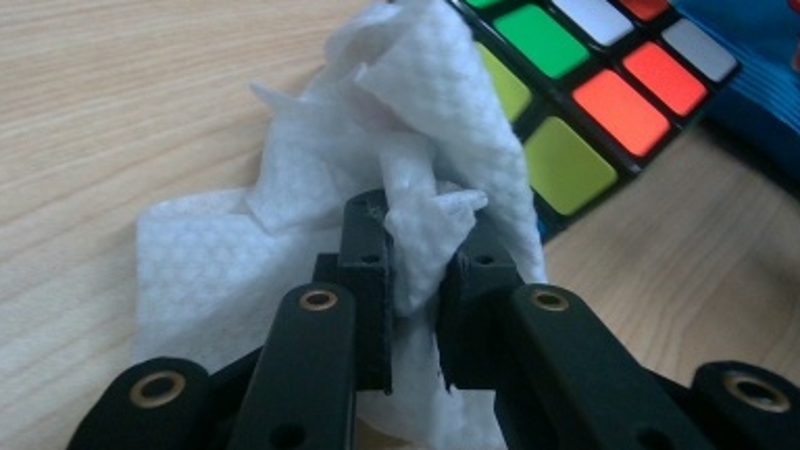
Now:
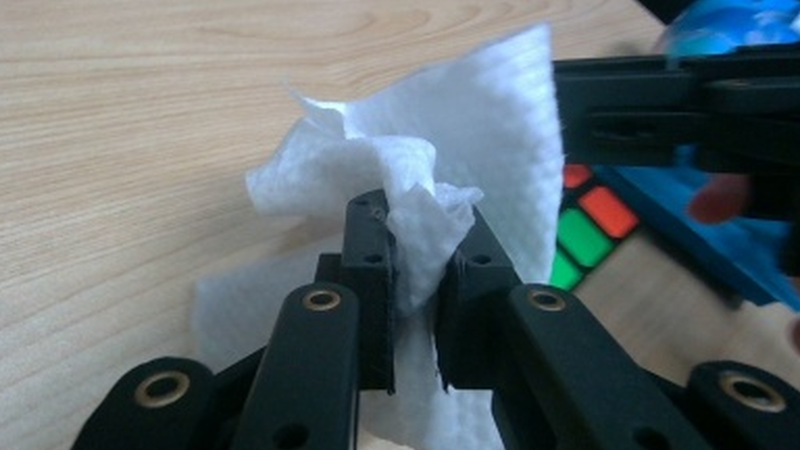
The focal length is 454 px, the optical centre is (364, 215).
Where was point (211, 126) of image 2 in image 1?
[144, 21]
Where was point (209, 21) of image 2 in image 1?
out of view
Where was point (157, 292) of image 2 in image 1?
[73, 237]
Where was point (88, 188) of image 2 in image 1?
out of view
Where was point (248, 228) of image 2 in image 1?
[199, 146]
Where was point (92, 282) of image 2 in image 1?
out of view
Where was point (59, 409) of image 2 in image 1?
out of view
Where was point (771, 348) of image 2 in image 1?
out of view
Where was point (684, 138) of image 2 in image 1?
moved
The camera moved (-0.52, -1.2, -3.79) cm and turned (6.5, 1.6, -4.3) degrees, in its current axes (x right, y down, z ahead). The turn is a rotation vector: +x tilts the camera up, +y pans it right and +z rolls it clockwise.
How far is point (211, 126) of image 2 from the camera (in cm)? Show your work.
In image 1: (144, 21)
Lens distortion: small
With the camera's turn undone = (144, 21) rotated by (-6.5, -1.6, 4.3) degrees = (151, 62)
Parallax in y = 62 − 126 = -64 px
Pixels from centre = 62 − 215 = -153 px
Depth = (focal length × move down − pixels from centre × move ahead) ÷ parallax = (454 × (-1.2) − (-153) × (-3.79)) ÷ (-64) = (-544.8 − 579.87) ÷ (-64) = -1124.67 ÷ (-64) = 17.6 cm
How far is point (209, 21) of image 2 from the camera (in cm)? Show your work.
In image 1: out of view, so can't triangulate
Depth ≈ 20.5 cm
